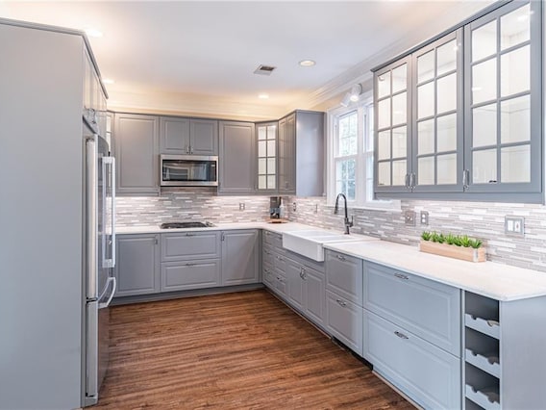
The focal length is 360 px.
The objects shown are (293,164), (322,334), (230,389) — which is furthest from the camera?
(293,164)

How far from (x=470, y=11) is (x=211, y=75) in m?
2.68

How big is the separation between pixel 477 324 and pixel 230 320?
8.51 feet

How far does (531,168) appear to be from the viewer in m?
1.76

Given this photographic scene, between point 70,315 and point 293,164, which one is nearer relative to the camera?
point 70,315

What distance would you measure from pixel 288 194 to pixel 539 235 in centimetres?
304

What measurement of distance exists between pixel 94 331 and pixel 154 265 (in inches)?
89.0

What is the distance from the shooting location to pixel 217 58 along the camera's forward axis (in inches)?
142

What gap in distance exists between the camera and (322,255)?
3.22 meters

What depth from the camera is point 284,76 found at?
4162 millimetres

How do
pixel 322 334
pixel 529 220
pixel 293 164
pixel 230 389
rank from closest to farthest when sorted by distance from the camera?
pixel 529 220 < pixel 230 389 < pixel 322 334 < pixel 293 164

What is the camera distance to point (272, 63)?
147 inches

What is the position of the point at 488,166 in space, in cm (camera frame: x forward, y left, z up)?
(201, -122, 21)

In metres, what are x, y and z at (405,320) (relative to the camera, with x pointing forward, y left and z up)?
(2.25, -0.83, -0.72)

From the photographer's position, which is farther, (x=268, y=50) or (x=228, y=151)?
(x=228, y=151)

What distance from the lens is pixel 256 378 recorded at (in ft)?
8.60

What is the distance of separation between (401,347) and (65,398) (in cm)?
203

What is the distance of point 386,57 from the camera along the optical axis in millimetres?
3330

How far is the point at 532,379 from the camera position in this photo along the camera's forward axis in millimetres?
1705

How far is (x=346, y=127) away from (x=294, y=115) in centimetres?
71

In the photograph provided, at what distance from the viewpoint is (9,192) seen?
203cm

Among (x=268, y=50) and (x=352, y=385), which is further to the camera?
(x=268, y=50)

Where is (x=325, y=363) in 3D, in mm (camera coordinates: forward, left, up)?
(2820, -410, -1231)
